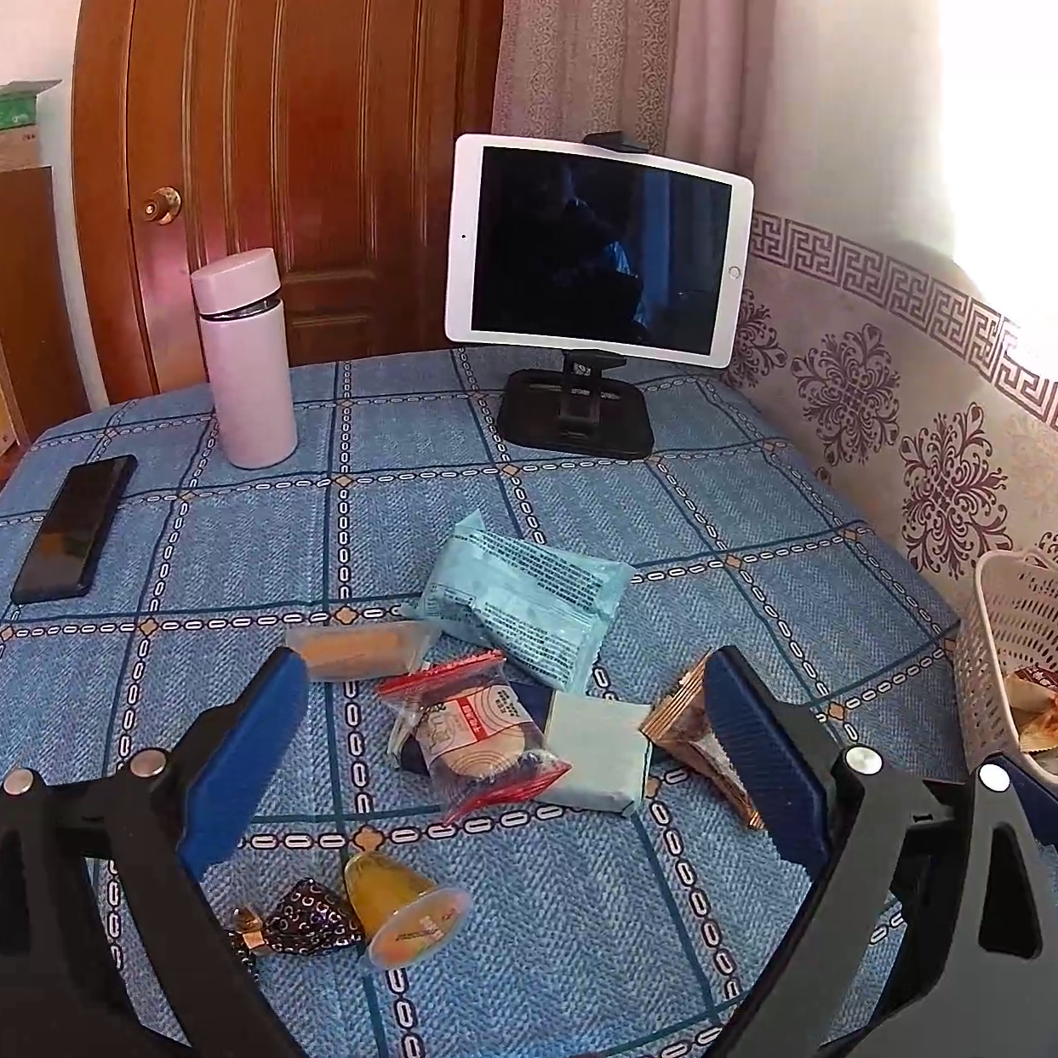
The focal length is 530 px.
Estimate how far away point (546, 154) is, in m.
0.324
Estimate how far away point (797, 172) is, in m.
0.351
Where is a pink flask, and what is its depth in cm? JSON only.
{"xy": [239, 304], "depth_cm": 30.3}
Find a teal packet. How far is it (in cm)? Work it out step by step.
Location: (528, 599)
Edges: (436, 563), (606, 632)
Size in pixels = sqrt((606 - 436)^2 + (632 - 563)^2) = 183 px
Actual size ≈ 9.7 cm
Distance from the camera = focal length * actual size / size in pixels = 530 * 9.7 / 183 = 28.1 cm
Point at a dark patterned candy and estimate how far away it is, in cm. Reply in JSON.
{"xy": [310, 922], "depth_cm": 13.4}
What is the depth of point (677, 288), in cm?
37.4
